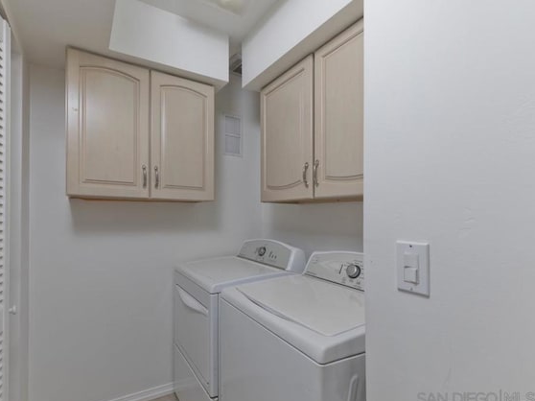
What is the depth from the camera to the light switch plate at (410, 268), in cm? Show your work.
Edge pixels: (412, 242), (413, 293)
True size across the view ≈ 11.9 cm
Size in pixels = sqrt((413 - 412)^2 + (293 - 242)^2) = 51 px
Focal length ≈ 270 px
Distance from the camera = focal length * true size / size in pixels = 270 * 11.9 / 51 = 63.0 cm
